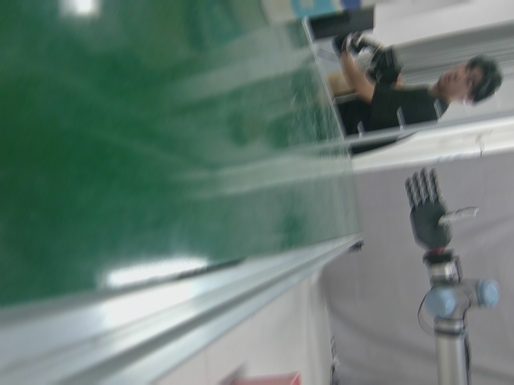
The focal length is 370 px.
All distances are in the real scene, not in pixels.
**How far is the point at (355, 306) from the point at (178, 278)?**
Around 164.5 centimeters

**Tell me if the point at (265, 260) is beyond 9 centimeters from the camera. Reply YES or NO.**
YES

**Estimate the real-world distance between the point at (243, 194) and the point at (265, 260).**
Around 3.3 centimeters

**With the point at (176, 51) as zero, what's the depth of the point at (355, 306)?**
Around 149.7 centimeters

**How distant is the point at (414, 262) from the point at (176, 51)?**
Around 160.7 centimeters

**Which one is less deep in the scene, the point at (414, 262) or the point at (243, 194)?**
The point at (243, 194)

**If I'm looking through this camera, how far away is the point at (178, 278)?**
Around 9.1 centimeters

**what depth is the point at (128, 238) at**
Around 7.5 centimeters

